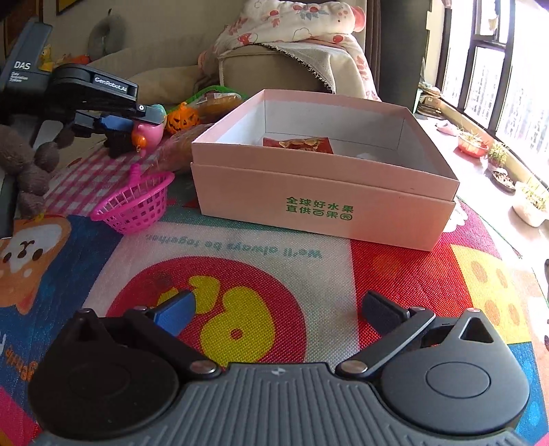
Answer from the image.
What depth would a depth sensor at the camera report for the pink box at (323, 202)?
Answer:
It's about 18.1 centimeters away.
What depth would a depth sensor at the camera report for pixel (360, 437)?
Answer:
It's about 3.3 centimeters away.
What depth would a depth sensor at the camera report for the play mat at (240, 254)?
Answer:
It's about 18.8 centimeters away.
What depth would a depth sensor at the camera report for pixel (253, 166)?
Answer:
It's about 17.5 centimeters away.
